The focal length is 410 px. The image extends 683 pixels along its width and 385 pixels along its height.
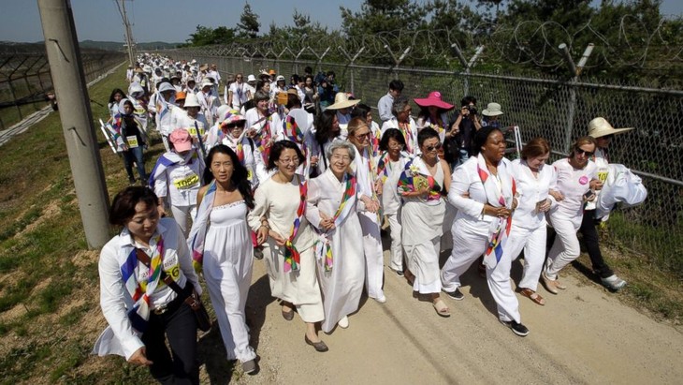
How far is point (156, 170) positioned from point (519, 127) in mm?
5420

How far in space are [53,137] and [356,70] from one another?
11.1 m

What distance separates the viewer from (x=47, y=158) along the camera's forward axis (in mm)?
11906

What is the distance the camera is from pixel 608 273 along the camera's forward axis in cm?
440

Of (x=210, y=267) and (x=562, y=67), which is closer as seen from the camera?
(x=210, y=267)

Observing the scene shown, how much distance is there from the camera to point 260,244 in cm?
334

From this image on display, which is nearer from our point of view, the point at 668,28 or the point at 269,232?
the point at 269,232

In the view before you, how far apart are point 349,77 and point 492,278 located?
29.8ft

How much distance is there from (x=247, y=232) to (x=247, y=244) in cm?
10

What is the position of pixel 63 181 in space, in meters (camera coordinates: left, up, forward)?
(6.29, 0.25, 9.31)

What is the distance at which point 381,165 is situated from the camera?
4562mm

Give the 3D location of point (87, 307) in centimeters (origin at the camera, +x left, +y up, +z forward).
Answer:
(271, -123, 439)

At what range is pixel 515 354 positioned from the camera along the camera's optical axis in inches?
138

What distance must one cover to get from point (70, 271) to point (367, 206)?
392 cm

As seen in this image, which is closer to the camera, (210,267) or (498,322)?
(210,267)

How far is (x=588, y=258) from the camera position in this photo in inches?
201

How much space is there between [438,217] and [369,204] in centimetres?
78

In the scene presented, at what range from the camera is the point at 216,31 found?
64062 millimetres

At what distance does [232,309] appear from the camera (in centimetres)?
328

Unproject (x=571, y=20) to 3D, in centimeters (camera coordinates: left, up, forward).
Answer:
(-541, 405, 970)

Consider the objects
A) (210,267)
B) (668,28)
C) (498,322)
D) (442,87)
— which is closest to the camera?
(210,267)

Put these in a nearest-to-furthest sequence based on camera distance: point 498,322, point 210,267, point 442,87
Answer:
point 210,267
point 498,322
point 442,87

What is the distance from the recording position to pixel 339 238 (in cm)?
359
